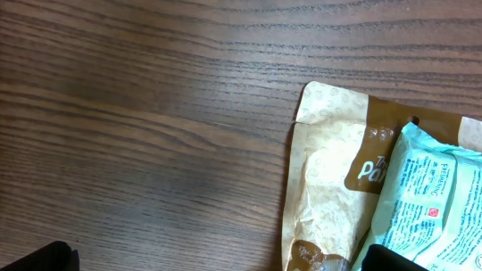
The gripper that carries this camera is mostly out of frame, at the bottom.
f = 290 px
Is the tan snack bag located at [349, 124] still farther away than 4 cm along the line the tool tip is pointing?
yes

Project the fingertip-to-pale green packet located at [435, 218] vector onto the approach axis: how long is it, in centimeters? Round it. Leave out the unit.
7

Are you pointing at the tan snack bag located at [349, 124] closely enough that the miss is under 4.4 cm?
no

How far should the hand move laterally to line up with the pale green packet located at [435, 218], in centimeters? Round it.
14 to the right

